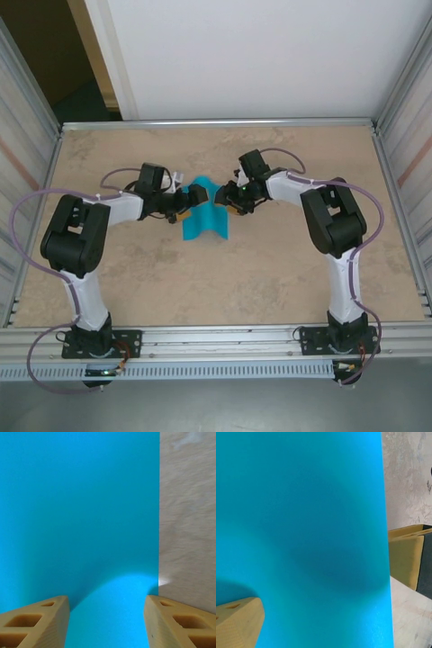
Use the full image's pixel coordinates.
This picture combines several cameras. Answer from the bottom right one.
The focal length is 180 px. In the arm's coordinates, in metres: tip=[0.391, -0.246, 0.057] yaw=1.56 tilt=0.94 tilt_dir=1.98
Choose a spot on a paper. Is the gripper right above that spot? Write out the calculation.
Paper: pixel (294, 531)
Spot straight below the gripper: (316, 590)
Gap right in the image ≈ -0.008 m
Gap up in the image ≈ 0.037 m
Image right, in the arm's axes = (cos(yaw), sin(yaw)) = (cos(1.56), sin(1.56)) = (0.011, 1.000)
Image up, in the arm's axes = (-sin(yaw), cos(yaw)) = (-1.000, 0.011)
Move = gap right * image right + gap up * image up = -0.008 * (0.011, 1.000) + 0.037 * (-1.000, 0.011) = (-0.037, -0.008) m
New position = tip + move = (0.391, -0.246) + (-0.037, -0.008) = (0.354, -0.254) m
Distance to move = sqrt((-0.037)^2 + (-0.008)^2) = 0.038 m
Lined up (within 0.02 m)? 0.038 >= 0.02, so no
